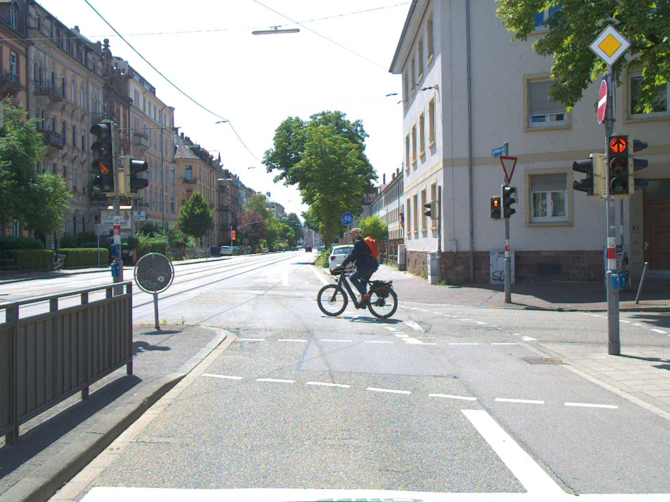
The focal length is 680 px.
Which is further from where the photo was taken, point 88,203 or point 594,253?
point 88,203

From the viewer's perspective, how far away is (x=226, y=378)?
313 inches

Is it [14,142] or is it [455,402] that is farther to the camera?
[14,142]

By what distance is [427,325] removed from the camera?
13.3 metres

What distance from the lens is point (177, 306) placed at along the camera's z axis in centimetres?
1722

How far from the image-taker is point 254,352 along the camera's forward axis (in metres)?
10.0

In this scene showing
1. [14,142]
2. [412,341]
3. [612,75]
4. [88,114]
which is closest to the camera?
[612,75]

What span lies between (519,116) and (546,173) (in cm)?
202

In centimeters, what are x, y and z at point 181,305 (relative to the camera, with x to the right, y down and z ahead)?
(-398, 133, 1750)

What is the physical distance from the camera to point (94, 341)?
20.8 feet

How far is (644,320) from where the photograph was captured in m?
13.4

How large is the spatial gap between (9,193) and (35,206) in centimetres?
201

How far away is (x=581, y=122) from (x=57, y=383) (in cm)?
1965

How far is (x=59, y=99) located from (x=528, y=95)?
1643 inches

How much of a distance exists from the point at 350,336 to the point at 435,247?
47.2ft

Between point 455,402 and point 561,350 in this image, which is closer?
point 455,402

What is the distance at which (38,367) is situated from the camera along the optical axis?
203 inches

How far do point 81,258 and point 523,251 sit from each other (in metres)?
32.7

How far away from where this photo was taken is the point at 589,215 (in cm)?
2168

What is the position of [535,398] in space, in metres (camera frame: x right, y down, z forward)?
(2.10, 1.48, 7.11)

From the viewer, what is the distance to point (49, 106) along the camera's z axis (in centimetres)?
5291

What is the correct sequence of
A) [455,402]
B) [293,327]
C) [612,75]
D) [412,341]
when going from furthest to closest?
[293,327], [412,341], [612,75], [455,402]

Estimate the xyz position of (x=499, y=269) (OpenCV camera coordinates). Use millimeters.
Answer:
(5445, 582, 22384)
